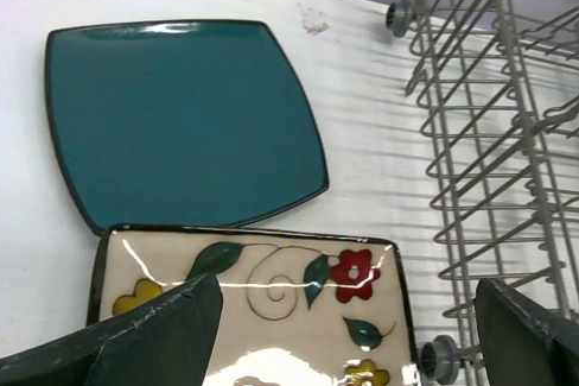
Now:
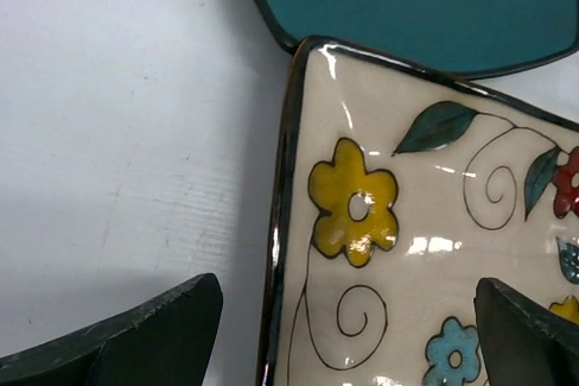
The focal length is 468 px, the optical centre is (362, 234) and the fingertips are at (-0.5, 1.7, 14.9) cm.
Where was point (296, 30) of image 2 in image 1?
[105, 223]
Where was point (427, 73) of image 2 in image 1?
[199, 229]
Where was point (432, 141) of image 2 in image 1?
[213, 269]
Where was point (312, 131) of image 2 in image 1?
[115, 279]
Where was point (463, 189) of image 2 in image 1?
[246, 296]
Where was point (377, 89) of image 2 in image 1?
[163, 246]
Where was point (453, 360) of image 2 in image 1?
out of view
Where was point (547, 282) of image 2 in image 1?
[341, 351]
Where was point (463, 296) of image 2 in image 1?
[256, 368]
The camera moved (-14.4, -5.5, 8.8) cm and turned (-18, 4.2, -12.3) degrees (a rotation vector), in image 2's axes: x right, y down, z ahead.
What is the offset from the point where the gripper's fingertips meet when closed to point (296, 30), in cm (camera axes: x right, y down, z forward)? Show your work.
In image 1: (105, 223)
Lens distortion: small
With the camera's turn undone = (105, 223) rotated by (18, -4.2, 12.3) degrees = (61, -1)
Parallax in x = 61 - 296 = -235 px
Pixels from centre = 61 - 362 = -301 px
Depth = (focal length * move right - pixels from centre * move ahead) / parallax = (468 * (-14.4) - (-301) * 8.8) / (-235) = (-6739.2 - (-2648.8)) / (-235) = -4090.4 / (-235) = 17.4 cm
Right of the camera = (x - centre x) * depth / focal length = (296 - 362) * 17.4 / 468 = -2.5 cm
Down from the camera = (y - centre y) * depth / focal length = (30 - 234) * 17.4 / 468 = -7.6 cm
From the fingertips = (right, down, depth) - fingertips = (-2.5, -7.6, 17.4) - (-0.5, 1.7, 14.9) = (-2.0, -9.3, 2.5) cm
If I closed now, would that point be between the fingertips? no
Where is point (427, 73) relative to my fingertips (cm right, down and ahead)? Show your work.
In image 1: (199, 229)
Lens distortion: small
With the camera's turn undone = (199, 229) rotated by (18, -4.2, 12.3) degrees = (169, 32)
Parallax in x = 169 - 427 = -258 px
Pixels from centre = 169 - 362 = -193 px
Depth = (focal length * move right - pixels from centre * move ahead) / parallax = (468 * (-14.4) - (-193) * 8.8) / (-258) = (-6739.2 - (-1698.4)) / (-258) = -5040.8 / (-258) = 19.5 cm
Right of the camera = (x - centre x) * depth / focal length = (427 - 362) * 19.5 / 468 = 2.7 cm
Down from the camera = (y - centre y) * depth / focal length = (73 - 234) * 19.5 / 468 = -6.7 cm
From the fingertips = (right, down, depth) - fingertips = (2.7, -6.7, 19.5) - (-0.5, 1.7, 14.9) = (3.2, -8.4, 4.6) cm
If I closed now, would that point be between the fingertips? no
